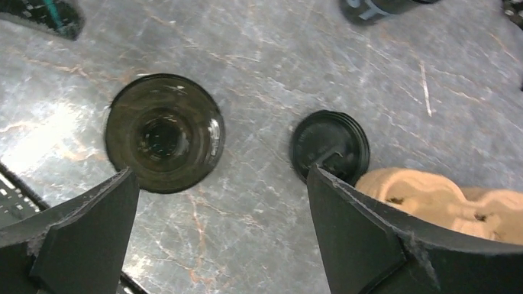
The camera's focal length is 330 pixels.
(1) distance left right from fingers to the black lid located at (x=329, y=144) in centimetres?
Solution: right: 11.7
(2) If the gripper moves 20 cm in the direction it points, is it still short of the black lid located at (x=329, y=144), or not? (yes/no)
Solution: no
